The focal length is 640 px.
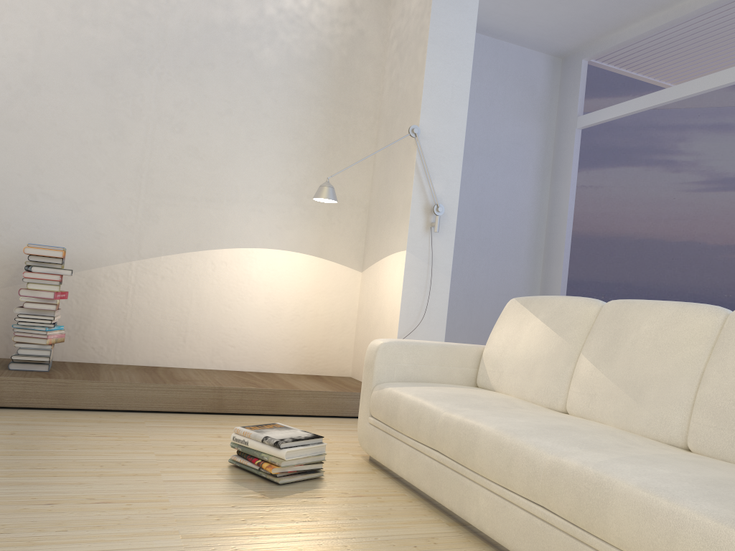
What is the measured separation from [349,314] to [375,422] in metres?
1.86

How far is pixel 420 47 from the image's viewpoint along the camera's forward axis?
4242 mm

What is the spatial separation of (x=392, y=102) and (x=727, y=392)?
3204mm

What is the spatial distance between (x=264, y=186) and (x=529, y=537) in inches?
125

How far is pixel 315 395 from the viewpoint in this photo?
3868mm

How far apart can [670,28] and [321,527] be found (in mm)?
5648

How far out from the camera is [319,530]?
2022 millimetres

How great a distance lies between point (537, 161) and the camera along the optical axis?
683cm

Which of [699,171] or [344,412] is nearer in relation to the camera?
[344,412]

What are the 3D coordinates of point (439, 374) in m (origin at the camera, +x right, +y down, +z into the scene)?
(0.35, 0.48, 3.12)

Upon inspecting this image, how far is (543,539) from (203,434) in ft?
6.15

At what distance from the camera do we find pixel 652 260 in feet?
30.5

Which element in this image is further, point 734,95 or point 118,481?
point 734,95

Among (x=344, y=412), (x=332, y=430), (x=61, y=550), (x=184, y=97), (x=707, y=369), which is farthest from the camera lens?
(x=184, y=97)

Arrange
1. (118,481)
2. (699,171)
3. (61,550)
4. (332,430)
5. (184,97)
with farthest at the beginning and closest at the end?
(699,171), (184,97), (332,430), (118,481), (61,550)

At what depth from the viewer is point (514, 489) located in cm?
194

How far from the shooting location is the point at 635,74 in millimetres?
6914

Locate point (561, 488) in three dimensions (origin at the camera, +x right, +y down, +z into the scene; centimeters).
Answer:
(53, 58, 174)

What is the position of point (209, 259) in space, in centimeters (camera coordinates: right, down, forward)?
(-107, -11, 431)

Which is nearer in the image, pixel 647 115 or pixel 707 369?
pixel 707 369

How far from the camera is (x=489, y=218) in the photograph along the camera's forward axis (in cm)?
659

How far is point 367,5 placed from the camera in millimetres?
4753

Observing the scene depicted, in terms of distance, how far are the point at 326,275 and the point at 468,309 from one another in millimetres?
2304
